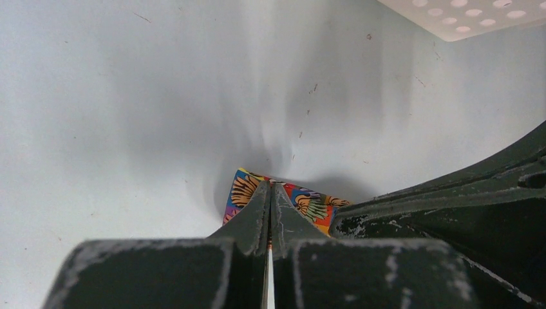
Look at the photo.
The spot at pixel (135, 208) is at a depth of 14.1 centimeters.
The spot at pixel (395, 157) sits 20.9 centimeters from the camera.
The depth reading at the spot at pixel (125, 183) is 13.8 centimeters.
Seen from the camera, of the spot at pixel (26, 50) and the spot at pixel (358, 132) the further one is the spot at pixel (358, 132).
